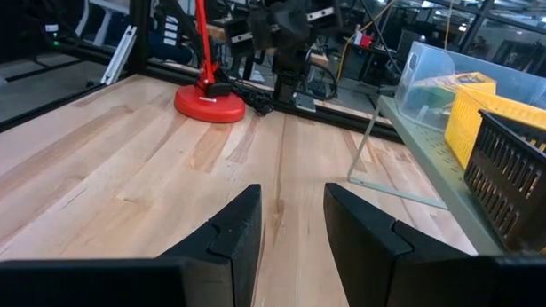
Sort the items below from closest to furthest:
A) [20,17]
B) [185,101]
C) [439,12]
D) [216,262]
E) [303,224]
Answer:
[216,262], [303,224], [185,101], [20,17], [439,12]

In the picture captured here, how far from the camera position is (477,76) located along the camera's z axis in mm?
346

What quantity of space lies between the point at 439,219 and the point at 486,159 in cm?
31.0

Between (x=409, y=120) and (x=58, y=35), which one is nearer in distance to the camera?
(x=409, y=120)

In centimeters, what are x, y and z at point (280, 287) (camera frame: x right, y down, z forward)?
(0.7, 13.2, 28.4)

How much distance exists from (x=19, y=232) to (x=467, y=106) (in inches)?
17.27

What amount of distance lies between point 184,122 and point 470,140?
1.449 feet

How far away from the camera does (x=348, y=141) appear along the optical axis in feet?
2.134

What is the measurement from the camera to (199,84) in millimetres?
586

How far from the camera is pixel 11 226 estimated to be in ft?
0.874

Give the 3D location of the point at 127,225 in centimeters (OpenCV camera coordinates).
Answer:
(-15.2, 7.5, 30.1)

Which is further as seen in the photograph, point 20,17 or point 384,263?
point 20,17

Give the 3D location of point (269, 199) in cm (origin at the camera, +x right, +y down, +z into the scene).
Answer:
(-0.5, 6.3, 40.0)

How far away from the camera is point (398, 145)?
2.320ft

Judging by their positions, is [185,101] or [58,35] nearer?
[185,101]

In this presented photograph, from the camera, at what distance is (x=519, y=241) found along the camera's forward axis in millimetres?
151

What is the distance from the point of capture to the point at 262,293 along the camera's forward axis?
274 millimetres

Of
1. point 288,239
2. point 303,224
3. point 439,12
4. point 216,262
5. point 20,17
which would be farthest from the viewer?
point 439,12

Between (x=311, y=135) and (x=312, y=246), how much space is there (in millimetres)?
324

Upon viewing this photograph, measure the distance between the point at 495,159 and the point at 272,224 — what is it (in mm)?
242

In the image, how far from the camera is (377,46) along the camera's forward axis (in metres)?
3.659

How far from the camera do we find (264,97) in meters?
0.683

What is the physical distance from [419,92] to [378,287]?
33.1 cm
